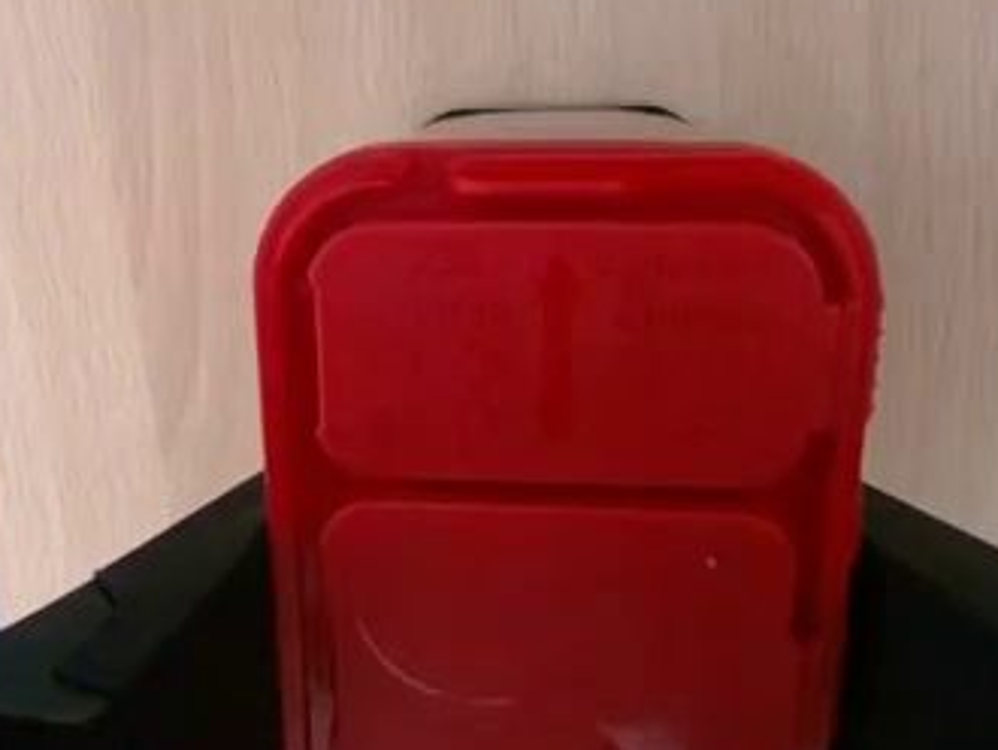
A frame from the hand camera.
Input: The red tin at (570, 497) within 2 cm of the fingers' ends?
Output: no
